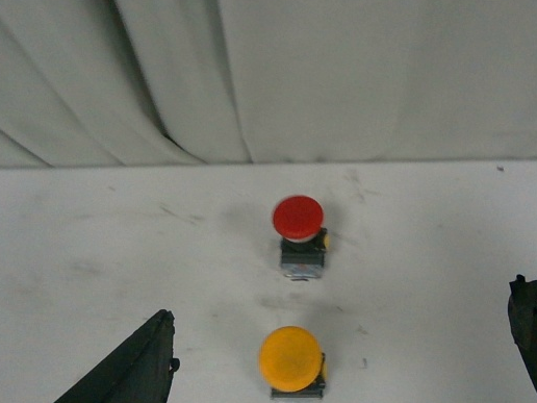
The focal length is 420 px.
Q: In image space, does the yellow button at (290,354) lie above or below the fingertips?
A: In the picture, the yellow button at (290,354) is below the fingertips.
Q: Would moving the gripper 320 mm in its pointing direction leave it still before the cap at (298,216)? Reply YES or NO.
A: NO
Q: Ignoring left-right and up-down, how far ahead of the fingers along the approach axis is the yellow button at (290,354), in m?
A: The along-axis distance from the fingertips to the yellow button at (290,354) works out to 0.098 m.
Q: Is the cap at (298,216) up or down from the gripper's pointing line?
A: In the end effector's frame, the vertical direction toward the cap at (298,216) is down.
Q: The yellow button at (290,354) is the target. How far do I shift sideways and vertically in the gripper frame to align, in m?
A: Aligning the claw with the yellow button at (290,354) in the tool frame takes 0.010 m to the left and 0.125 m down.
